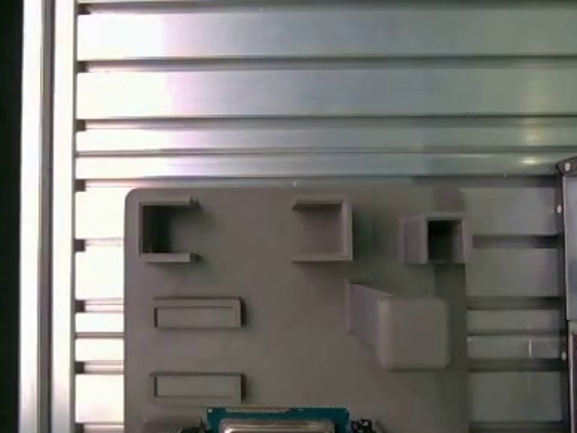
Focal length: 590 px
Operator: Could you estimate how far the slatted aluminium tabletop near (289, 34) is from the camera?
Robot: 15.5 in.
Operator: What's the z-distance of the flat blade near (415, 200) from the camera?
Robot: No flat blade in view.
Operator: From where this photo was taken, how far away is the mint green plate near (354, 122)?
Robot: Mint green plate not visible.
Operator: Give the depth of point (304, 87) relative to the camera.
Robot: 15.4 in.
